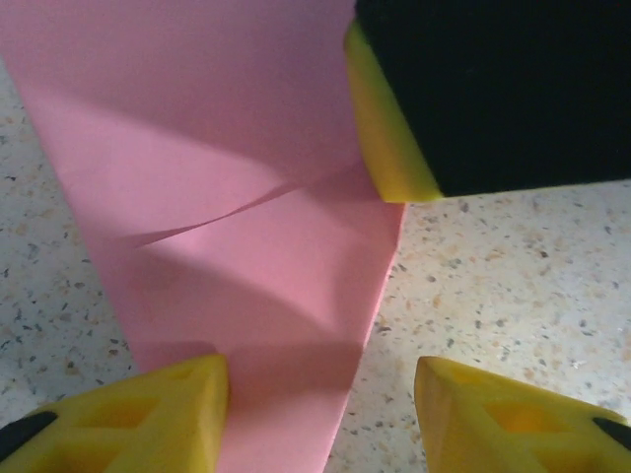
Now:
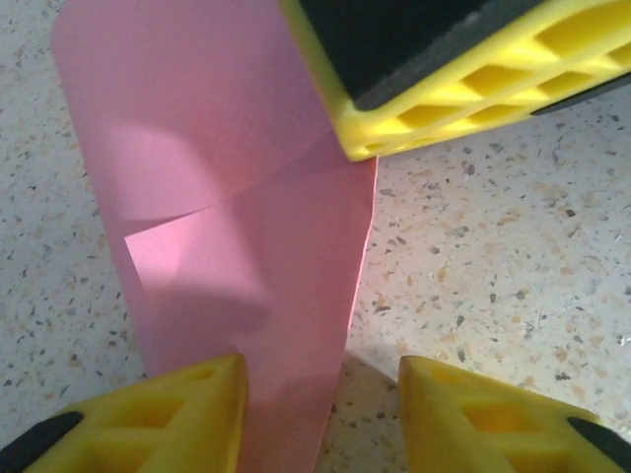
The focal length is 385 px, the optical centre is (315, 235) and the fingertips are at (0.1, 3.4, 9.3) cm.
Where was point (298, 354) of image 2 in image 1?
[305, 367]
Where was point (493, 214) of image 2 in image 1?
[482, 250]
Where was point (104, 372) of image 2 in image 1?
[105, 381]
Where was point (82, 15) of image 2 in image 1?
out of view
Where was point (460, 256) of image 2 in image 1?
[453, 286]
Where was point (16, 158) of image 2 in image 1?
out of view
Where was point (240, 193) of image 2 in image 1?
[249, 208]
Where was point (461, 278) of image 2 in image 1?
[453, 305]
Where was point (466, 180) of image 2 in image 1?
[461, 217]
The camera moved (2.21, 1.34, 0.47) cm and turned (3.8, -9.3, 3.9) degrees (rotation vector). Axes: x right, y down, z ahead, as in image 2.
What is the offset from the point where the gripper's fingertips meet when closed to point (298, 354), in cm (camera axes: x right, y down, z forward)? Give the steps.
Same point in image 1: (305, 367)
Lens distortion: small
Corrected for the turn = (305, 367) rotated by (-3.8, 9.3, -3.9) degrees = (379, 396)
Disparity in x = 379 - 298 = 81 px
Pixels from centre = 379 - 315 = 64 px
Depth = (focal length * move right - pixels from centre * move ahead) / disparity = (385 * 2.21 - 64 * 0.47) / 81 = (850.85 - 30.08) / 81 = 820.77 / 81 = 10.1 cm
Right of the camera = (x - centre x) * depth / focal length = (298 - 315) * 10.1 / 385 = -0.4 cm
Down from the camera = (y - centre y) * depth / focal length = (354 - 235) * 10.1 / 385 = 3.1 cm
Offset = (right, down, depth) - fingertips = (-0.4, 3.1, 10.1) - (0.1, 3.4, 9.3) = (-0.5, -0.3, 0.8) cm
Between the fingers? maybe
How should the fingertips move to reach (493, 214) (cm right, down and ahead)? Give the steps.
Same point in image 1: (482, 250)
Lens distortion: small
Corrected for the turn = (482, 250) rotated by (-3.8, 9.3, -3.9) degrees = (565, 263)
Disparity in x = 565 - 493 = 72 px
Pixels from centre = 565 - 315 = 250 px
Depth = (focal length * move right - pixels from centre * move ahead) / disparity = (385 * 2.21 - 250 * 0.47) / 72 = (850.85 - 117.5) / 72 = 733.35 / 72 = 10.2 cm
Right of the camera = (x - centre x) * depth / focal length = (493 - 315) * 10.2 / 385 = 4.7 cm
Down from the camera = (y - centre y) * depth / focal length = (214 - 235) * 10.2 / 385 = -0.6 cm
Offset = (right, down, depth) - fingertips = (4.7, -0.6, 10.2) - (0.1, 3.4, 9.3) = (4.6, -4.0, 0.9) cm
Between the fingers? no
